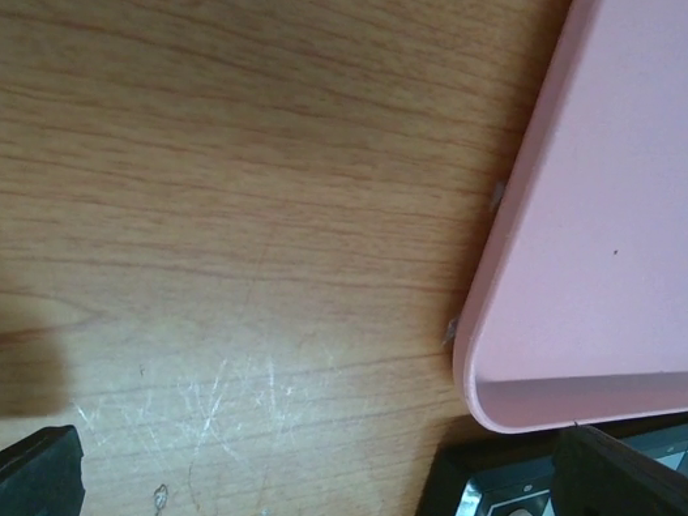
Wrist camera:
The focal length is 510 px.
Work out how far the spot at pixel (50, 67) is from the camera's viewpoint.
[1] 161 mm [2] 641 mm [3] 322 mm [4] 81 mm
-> 4
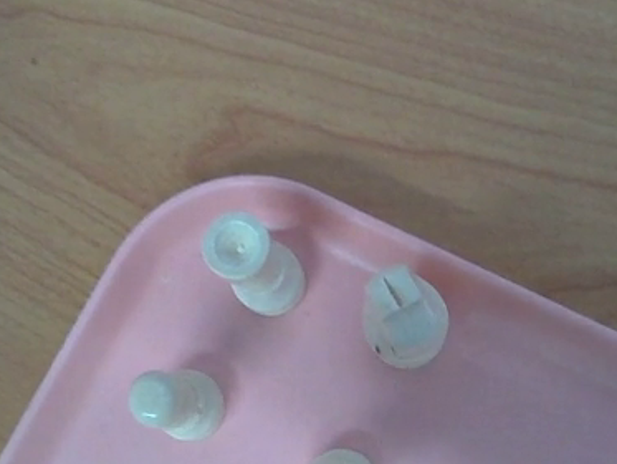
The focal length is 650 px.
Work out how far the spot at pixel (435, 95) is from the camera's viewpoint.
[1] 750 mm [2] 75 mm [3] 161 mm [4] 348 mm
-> 3
